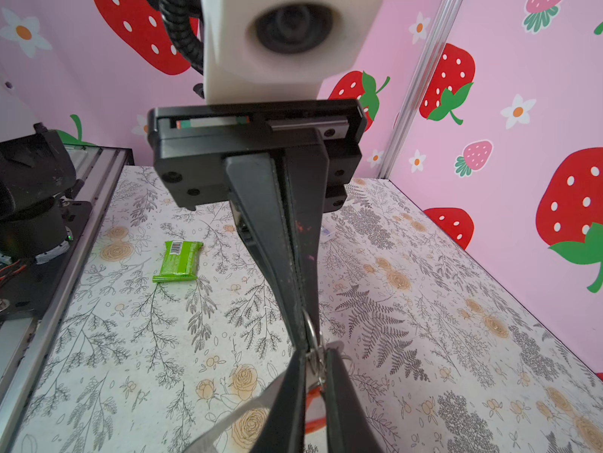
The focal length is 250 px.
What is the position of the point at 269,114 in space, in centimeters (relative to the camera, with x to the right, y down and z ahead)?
(-1.5, -5.0, 12.0)

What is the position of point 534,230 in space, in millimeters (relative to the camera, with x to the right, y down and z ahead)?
(468, 8, 481)

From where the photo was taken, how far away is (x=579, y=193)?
1.375 ft

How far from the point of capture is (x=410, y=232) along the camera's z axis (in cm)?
59.2

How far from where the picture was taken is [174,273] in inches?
14.09

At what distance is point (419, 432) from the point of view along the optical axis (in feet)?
0.905

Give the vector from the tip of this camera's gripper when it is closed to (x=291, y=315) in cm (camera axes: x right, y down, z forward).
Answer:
(-0.8, -1.5, 1.0)

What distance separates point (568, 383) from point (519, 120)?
1.482ft

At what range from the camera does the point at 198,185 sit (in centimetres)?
12.1

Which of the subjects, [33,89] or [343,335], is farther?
[33,89]

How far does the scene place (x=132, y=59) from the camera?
0.510 metres

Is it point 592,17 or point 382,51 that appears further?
point 382,51

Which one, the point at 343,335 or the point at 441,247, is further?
the point at 441,247

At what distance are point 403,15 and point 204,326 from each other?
2.520 ft

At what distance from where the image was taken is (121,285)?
34.3 cm

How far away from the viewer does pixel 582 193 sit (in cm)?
41.5

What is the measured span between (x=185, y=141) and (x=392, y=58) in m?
0.734

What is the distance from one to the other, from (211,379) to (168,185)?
9.34 inches

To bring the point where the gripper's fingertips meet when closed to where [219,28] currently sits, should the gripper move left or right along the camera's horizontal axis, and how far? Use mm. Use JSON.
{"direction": "left", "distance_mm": 22}

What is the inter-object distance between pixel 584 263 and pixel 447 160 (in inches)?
13.52

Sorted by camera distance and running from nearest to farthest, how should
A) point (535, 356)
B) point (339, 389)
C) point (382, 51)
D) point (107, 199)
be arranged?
point (339, 389), point (535, 356), point (107, 199), point (382, 51)

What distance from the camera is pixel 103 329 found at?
0.975 ft

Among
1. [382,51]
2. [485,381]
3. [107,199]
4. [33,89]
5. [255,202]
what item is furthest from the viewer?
[382,51]

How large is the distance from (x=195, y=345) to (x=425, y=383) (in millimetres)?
287

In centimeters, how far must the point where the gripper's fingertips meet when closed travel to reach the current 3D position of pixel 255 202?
6.3

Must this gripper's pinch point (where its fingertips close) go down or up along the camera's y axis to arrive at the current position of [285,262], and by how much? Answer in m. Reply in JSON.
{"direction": "up", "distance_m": 0.034}

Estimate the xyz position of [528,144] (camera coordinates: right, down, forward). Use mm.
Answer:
(465, -158, 487)
